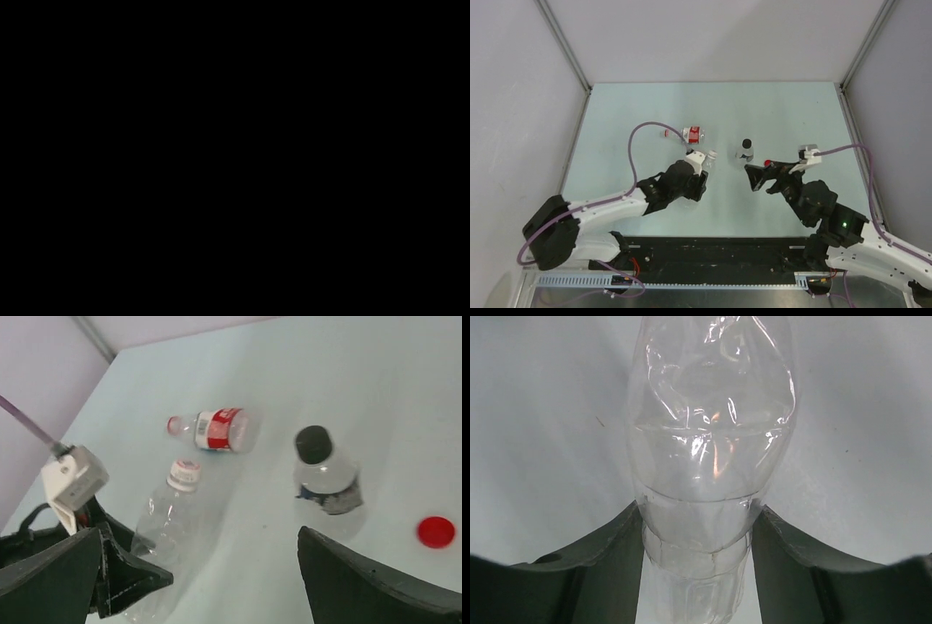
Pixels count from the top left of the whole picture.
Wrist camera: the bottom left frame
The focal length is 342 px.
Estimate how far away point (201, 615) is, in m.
0.42
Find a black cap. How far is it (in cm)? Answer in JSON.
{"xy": [315, 441], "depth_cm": 27.9}
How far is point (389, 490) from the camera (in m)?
0.39
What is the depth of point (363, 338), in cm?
53.1
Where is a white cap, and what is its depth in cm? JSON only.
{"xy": [185, 471], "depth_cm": 32.6}
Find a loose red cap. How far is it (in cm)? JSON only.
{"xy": [436, 532], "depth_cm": 33.5}
